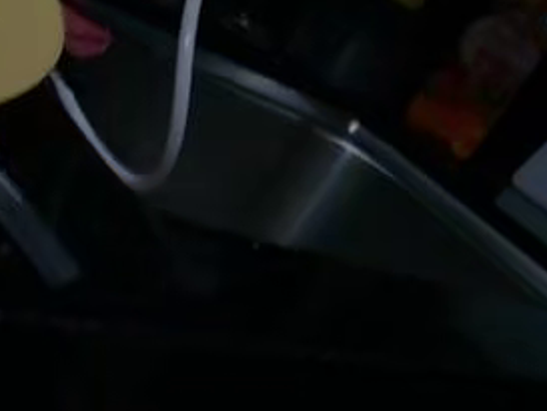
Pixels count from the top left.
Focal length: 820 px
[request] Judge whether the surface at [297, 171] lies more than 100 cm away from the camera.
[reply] no
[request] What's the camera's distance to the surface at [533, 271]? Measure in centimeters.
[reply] That's 70.6 cm.
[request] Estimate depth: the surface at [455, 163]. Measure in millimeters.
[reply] 875 mm, roughly.
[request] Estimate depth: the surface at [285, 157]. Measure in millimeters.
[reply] 814 mm.
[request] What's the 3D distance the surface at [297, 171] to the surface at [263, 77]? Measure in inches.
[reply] I get 4.2 in.
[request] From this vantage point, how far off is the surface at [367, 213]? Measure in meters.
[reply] About 0.798 m.
